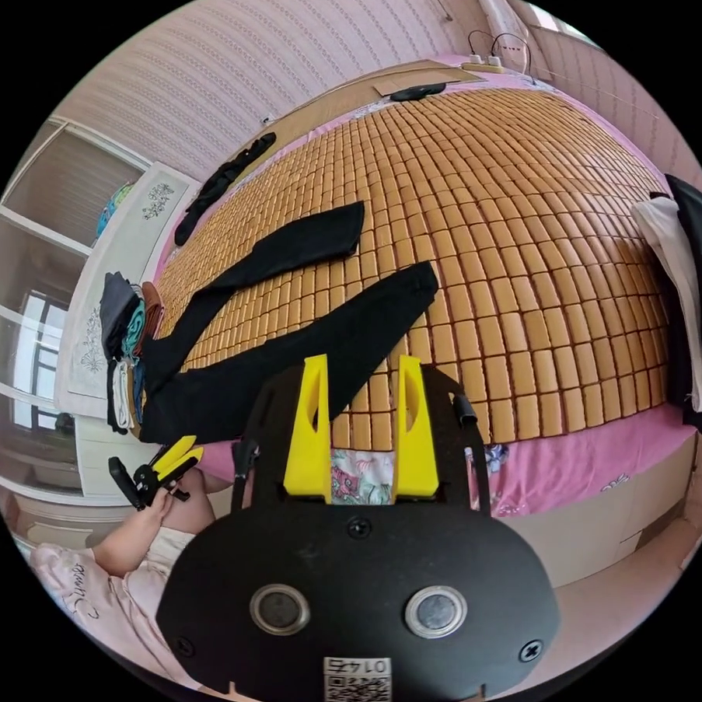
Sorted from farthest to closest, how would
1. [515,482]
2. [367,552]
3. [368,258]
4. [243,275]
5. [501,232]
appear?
[243,275] → [368,258] → [501,232] → [515,482] → [367,552]

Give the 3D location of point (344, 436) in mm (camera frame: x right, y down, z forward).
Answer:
(-7, 86, 210)

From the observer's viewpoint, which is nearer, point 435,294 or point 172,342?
point 435,294

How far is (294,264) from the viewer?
0.298 metres

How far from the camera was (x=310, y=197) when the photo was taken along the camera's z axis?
1.141ft

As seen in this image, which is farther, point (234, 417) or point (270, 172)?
point (270, 172)

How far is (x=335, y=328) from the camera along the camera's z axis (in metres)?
0.238

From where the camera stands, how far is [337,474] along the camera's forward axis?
21.0 cm

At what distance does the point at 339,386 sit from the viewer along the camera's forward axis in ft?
0.717

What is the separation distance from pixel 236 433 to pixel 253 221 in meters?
0.459

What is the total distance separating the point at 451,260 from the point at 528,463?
20.4cm

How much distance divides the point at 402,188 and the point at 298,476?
0.345 metres

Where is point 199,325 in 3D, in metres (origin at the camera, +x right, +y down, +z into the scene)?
(-0.351, -0.061, 0.434)

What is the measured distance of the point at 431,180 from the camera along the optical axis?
233mm

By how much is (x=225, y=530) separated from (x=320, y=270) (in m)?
0.283

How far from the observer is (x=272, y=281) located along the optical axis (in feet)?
1.086

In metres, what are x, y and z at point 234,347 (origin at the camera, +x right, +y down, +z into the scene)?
(-0.199, -0.008, 0.342)

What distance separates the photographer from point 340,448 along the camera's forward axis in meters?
0.210

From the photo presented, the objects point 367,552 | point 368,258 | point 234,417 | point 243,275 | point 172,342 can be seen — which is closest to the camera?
point 367,552

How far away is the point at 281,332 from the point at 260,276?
128 mm

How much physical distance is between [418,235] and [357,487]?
0.921ft

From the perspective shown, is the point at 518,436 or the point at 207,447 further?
the point at 207,447

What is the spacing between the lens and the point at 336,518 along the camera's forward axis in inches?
1.76
